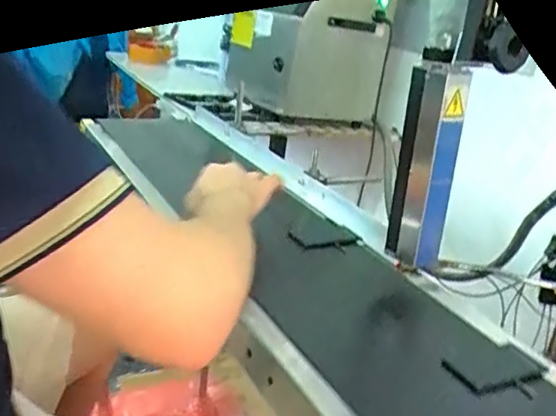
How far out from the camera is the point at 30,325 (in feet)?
2.569

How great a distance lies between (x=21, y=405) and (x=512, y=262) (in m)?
0.947

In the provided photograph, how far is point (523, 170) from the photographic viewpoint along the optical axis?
1690mm

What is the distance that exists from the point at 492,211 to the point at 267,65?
801mm

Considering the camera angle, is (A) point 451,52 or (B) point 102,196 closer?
(B) point 102,196

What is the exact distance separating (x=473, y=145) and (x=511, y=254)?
474 mm

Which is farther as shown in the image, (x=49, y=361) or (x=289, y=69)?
(x=289, y=69)

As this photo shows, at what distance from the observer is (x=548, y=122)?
1.635 m

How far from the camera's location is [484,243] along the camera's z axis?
177.5 cm

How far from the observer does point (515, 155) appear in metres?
1.652

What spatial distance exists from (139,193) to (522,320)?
0.676m

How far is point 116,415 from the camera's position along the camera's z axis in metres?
1.378

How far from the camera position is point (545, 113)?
5.305ft

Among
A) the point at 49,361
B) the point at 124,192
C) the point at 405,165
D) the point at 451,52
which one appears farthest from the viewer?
the point at 49,361

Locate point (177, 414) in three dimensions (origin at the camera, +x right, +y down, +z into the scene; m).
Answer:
(-0.253, 0.520, 1.458)

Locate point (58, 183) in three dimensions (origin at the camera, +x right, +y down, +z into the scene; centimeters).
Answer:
(-12.3, -1.4, 32.6)

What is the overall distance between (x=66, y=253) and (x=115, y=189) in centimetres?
4.7

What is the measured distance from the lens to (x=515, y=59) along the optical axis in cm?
51.9

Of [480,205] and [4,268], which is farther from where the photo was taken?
[480,205]

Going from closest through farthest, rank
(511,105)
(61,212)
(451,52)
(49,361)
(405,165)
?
(61,212) → (451,52) → (405,165) → (49,361) → (511,105)

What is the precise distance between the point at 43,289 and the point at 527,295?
0.721 metres

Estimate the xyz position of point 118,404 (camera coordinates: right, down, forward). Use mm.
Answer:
(-390, 482, 1423)

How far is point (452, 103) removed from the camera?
58.4cm
